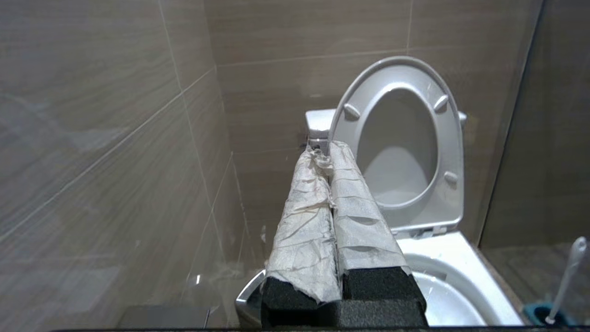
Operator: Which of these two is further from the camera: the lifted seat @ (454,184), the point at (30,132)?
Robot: The lifted seat @ (454,184)
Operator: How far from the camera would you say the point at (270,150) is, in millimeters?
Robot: About 1088mm
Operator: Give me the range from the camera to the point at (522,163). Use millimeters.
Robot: About 1113mm
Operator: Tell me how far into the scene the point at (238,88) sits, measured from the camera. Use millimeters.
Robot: About 971mm
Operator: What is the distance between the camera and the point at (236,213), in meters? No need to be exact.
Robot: About 1.08m
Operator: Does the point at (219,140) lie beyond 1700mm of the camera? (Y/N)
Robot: N
